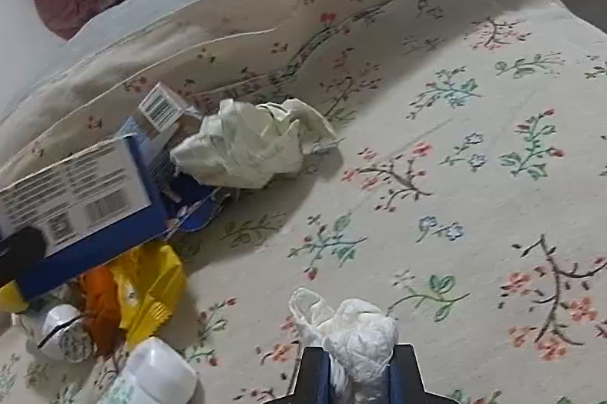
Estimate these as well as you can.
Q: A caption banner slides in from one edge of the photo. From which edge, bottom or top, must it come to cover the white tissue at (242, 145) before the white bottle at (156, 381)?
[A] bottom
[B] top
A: B
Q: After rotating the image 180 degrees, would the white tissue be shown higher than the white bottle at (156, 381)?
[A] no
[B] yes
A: A
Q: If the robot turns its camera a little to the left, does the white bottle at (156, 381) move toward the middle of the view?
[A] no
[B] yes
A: B
